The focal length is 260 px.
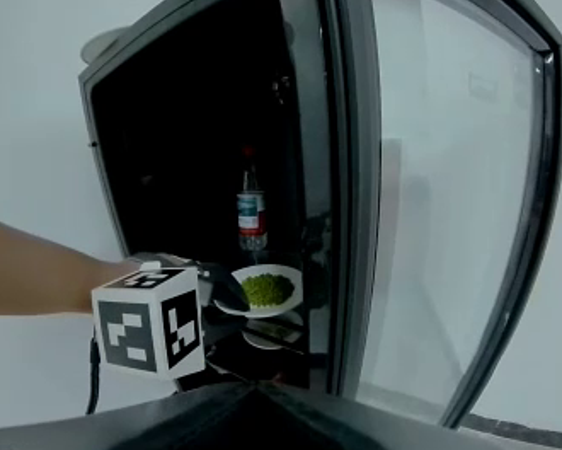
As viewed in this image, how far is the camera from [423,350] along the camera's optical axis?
475mm

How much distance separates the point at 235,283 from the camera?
0.996 ft

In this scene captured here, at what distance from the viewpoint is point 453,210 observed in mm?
393

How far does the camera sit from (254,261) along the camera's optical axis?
57.6 cm

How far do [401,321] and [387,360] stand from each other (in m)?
0.12

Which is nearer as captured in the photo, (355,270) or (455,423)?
(355,270)

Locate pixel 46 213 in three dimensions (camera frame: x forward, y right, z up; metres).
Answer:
(0.460, -0.535, 0.041)

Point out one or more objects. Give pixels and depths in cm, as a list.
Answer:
- bottle (249, 220): 53.7 cm

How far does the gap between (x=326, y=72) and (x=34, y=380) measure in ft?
2.68

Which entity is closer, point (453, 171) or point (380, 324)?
point (453, 171)

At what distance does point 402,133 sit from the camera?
412mm

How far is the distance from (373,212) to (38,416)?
0.86 metres

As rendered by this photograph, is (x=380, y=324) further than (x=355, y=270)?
Yes

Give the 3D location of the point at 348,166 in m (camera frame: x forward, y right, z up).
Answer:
(0.118, 0.031, 0.027)

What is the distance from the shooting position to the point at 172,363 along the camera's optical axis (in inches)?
6.13

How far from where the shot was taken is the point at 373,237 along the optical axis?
13.2 cm

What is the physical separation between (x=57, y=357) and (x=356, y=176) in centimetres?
76.8

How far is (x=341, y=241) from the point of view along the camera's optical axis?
131 mm
